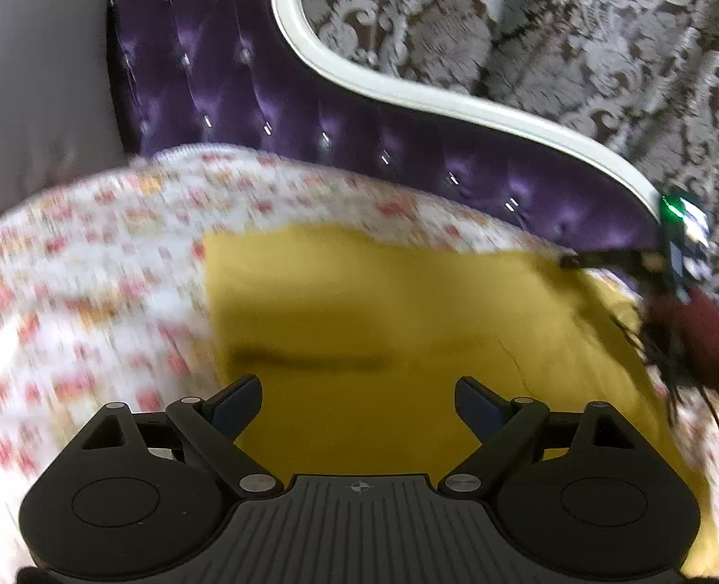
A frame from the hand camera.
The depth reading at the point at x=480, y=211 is 46.0 centimeters.
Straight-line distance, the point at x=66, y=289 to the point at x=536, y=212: 54.0 centimeters.
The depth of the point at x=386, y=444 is 16.5 centimeters.
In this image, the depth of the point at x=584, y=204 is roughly 42.2 centimeters.
